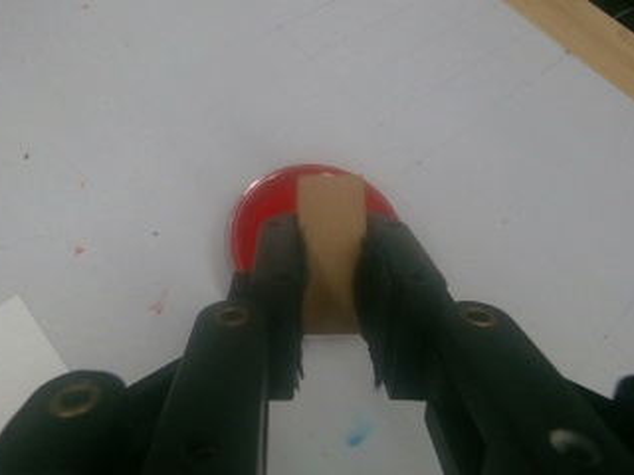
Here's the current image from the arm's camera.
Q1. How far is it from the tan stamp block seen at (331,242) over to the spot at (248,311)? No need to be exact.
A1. The tan stamp block seen at (331,242) and the spot at (248,311) sit about 4 centimetres from each other.

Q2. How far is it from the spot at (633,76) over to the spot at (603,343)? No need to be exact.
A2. The spot at (633,76) and the spot at (603,343) sit about 22 centimetres from each other.

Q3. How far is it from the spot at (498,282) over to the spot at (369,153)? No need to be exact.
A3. The spot at (498,282) and the spot at (369,153) sit about 9 centimetres from each other.

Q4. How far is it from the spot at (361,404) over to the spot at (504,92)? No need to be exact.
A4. The spot at (361,404) and the spot at (504,92) sit about 20 centimetres from each other.

